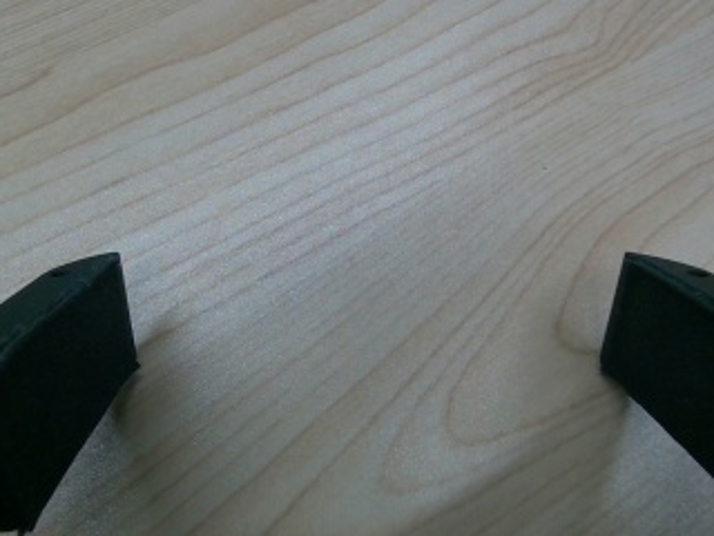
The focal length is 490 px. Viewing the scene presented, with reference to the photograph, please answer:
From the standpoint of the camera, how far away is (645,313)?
0.08 meters

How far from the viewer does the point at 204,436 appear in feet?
0.29

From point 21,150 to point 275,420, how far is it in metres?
0.09

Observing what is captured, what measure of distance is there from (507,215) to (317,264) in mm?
45

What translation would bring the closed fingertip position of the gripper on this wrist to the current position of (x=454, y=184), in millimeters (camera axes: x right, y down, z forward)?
(19, -22, 3)

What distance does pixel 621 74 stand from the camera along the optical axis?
5.18 inches

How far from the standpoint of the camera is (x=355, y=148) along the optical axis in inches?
4.61

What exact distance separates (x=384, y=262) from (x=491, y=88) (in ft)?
0.19

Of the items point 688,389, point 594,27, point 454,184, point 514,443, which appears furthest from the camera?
point 594,27

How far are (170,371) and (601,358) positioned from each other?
0.09 m

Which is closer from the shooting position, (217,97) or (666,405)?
(666,405)

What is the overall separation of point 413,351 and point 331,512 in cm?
3.3

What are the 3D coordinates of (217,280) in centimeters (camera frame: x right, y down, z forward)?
(-3.0, 0.3, 10.1)

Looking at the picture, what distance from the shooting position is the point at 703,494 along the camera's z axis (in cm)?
9.0

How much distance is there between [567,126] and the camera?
123 millimetres

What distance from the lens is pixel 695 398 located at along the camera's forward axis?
7.0 cm

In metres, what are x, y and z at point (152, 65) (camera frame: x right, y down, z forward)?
(-0.054, -0.054, 0.125)

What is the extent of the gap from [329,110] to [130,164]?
0.05 metres

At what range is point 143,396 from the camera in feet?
0.30

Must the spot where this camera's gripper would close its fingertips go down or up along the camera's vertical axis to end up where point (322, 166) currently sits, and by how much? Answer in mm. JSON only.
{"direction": "up", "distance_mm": 26}

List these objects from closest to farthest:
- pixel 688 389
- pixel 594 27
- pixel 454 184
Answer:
pixel 688 389, pixel 454 184, pixel 594 27

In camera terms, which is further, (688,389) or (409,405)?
(409,405)

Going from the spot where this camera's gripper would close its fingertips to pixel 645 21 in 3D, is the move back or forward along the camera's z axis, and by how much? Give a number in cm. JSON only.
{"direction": "forward", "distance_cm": 2.8}

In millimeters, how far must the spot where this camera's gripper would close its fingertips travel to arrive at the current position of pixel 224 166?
43

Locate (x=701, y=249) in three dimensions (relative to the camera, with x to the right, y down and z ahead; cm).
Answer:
(7.6, -0.4, 11.1)

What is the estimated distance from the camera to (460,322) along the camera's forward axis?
10.1 centimetres
